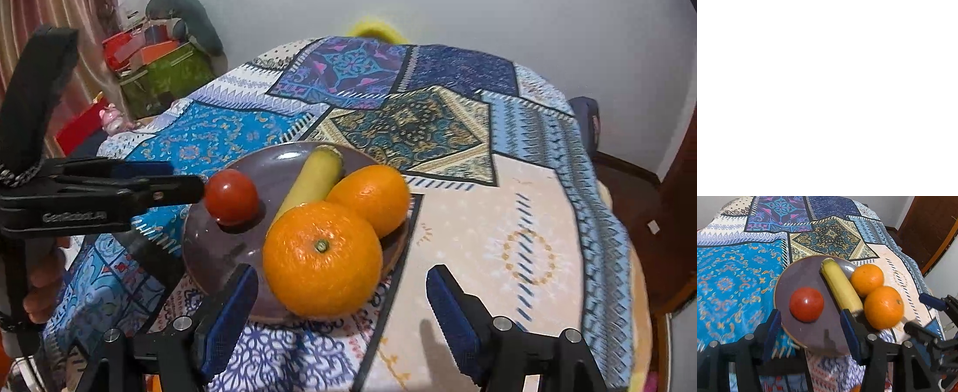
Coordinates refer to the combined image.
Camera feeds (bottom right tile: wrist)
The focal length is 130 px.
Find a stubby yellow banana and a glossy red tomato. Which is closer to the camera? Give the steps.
Stubby yellow banana: at (841, 286), depth ≈ 20.2 cm
Glossy red tomato: at (807, 304), depth ≈ 16.6 cm
Compare the depths: 16.6 < 20.2
Closer to the camera: glossy red tomato
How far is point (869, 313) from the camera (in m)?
0.159
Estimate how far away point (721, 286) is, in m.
0.188
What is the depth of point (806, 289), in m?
0.176
